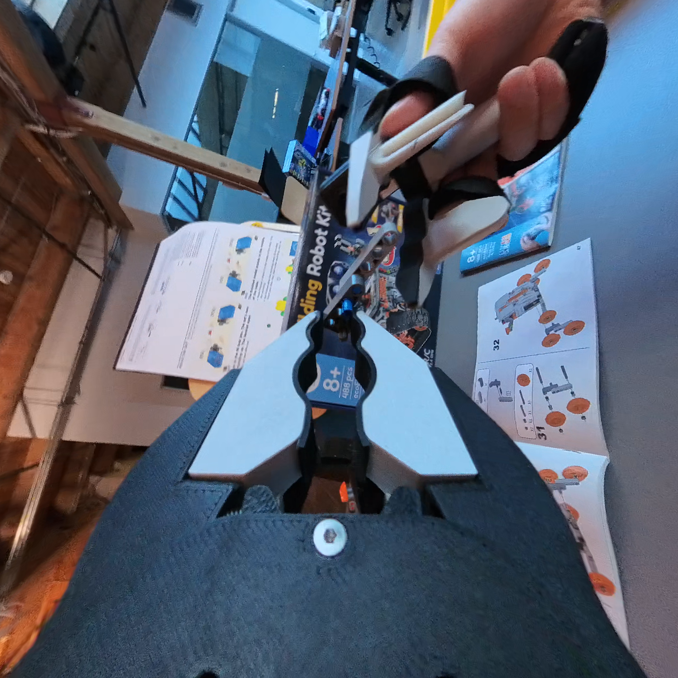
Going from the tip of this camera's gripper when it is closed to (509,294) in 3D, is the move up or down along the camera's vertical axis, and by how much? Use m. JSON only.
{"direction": "up", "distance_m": 0.036}

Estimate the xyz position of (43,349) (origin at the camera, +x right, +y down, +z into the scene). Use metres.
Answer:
(-3.762, 0.133, 3.618)

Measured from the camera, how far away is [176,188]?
407.3 cm

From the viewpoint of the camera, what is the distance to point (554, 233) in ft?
0.944

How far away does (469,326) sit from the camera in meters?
0.369

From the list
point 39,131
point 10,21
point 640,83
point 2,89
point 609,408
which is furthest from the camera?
point 39,131

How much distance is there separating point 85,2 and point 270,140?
2.318m

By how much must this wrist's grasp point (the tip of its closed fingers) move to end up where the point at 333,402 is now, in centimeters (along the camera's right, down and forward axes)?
(-0.6, 9.4, 20.7)

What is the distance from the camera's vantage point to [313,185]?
399 millimetres

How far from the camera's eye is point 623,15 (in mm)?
268

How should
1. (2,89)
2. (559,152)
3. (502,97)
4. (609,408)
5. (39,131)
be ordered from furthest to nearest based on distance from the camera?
1. (39,131)
2. (2,89)
3. (559,152)
4. (609,408)
5. (502,97)

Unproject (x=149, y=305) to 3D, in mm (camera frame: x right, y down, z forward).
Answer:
(-360, -64, 540)

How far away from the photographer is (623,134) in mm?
246

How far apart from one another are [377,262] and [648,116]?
0.295m

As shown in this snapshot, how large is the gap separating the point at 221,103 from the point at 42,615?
8442mm

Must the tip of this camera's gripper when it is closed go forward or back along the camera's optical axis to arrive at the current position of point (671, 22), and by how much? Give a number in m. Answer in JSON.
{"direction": "forward", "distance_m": 0.077}

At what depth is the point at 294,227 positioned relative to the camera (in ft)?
1.726

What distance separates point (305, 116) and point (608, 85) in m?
5.936

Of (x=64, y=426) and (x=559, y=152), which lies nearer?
(x=559, y=152)

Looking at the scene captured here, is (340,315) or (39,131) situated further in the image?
(39,131)

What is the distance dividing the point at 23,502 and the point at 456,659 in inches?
238.75

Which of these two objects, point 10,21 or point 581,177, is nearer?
point 581,177

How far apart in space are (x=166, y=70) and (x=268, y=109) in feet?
4.791

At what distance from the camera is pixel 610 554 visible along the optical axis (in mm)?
191

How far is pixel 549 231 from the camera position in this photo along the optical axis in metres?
0.287

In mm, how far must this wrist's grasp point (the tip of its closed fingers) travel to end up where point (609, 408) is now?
225

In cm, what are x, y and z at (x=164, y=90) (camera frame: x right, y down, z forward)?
(-252.9, -358.6, 411.2)
